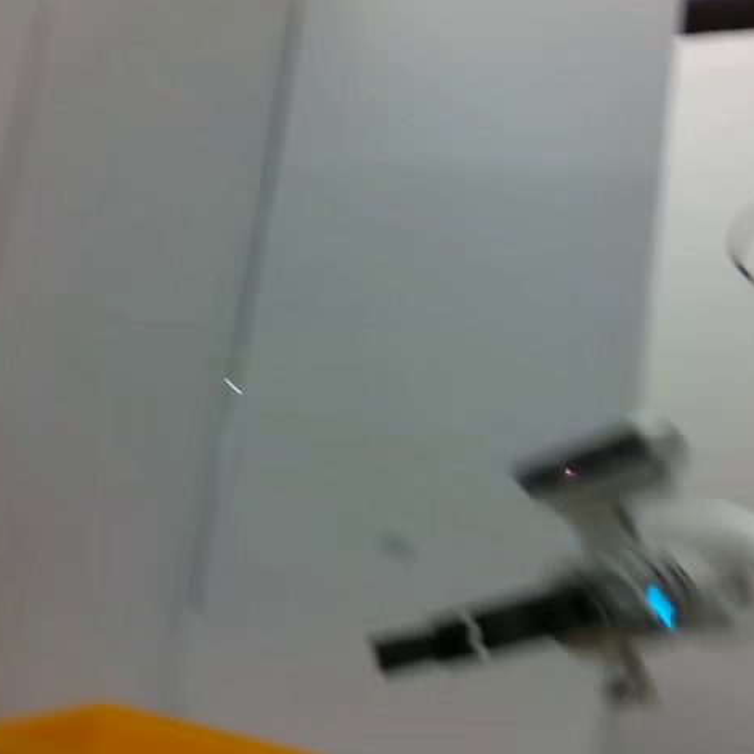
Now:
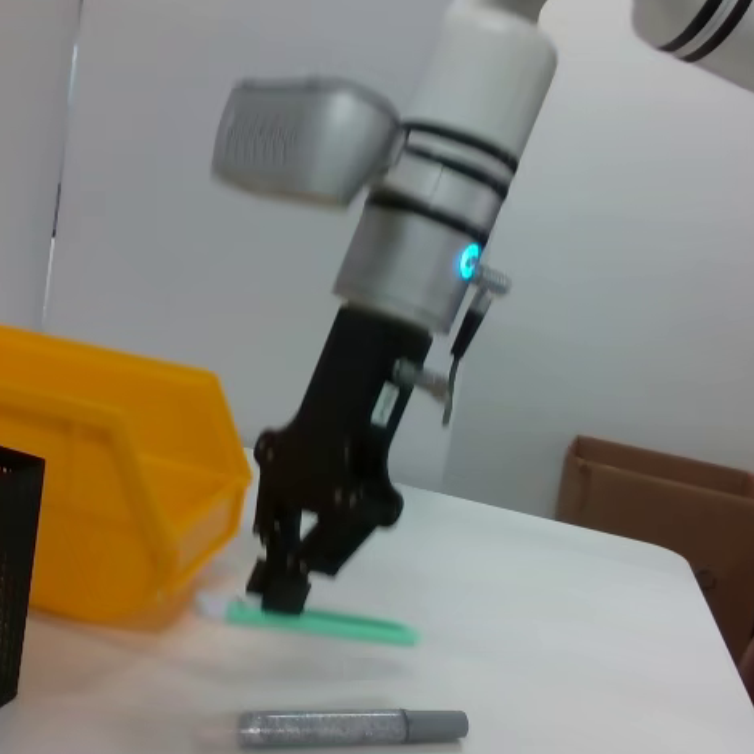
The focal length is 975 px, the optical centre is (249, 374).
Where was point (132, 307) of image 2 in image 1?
[290, 705]
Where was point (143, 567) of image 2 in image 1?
out of view
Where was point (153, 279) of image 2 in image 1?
[309, 677]
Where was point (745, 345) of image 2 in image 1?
out of view
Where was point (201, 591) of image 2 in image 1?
out of view
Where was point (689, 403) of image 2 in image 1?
out of view
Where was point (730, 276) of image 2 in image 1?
out of view
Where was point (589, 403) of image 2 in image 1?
out of view
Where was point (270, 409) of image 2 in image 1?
out of view
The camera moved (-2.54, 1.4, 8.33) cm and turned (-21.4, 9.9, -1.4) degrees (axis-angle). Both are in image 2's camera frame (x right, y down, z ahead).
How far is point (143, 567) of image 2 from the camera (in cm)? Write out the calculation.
Same point in image 1: out of view, so can't triangulate
Estimated depth ≈ 48.0 cm
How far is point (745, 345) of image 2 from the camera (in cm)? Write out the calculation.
Same point in image 1: out of view, so can't triangulate
Estimated depth ≈ 257.6 cm
